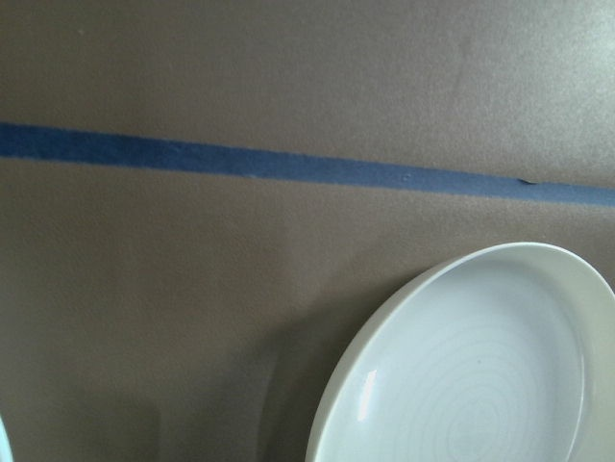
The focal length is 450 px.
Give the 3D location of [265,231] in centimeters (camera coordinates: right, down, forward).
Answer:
(-1.4, -0.3, 15.7)

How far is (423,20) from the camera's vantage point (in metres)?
0.172

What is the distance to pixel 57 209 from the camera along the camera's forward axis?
0.426ft

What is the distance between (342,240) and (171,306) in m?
0.065

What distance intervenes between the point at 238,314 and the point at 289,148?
0.060 m

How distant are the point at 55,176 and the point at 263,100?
0.068 meters

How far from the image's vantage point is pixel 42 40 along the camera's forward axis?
124 millimetres

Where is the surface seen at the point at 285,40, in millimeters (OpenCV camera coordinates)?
(-7, -66, 152)

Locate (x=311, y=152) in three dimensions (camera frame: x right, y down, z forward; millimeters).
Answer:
(2, -31, 160)

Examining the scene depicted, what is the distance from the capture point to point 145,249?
141 mm

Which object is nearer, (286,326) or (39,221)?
(39,221)

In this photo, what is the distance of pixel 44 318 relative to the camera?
13.2cm

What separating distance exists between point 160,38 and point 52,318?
8.9cm

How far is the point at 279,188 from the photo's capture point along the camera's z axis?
6.16 inches

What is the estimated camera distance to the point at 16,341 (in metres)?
0.130

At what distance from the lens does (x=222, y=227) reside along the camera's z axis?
150mm

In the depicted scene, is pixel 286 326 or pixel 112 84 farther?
pixel 286 326

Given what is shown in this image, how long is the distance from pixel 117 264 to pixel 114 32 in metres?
0.068

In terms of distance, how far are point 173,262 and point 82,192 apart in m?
0.034

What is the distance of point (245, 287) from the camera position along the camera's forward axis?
15.6 centimetres
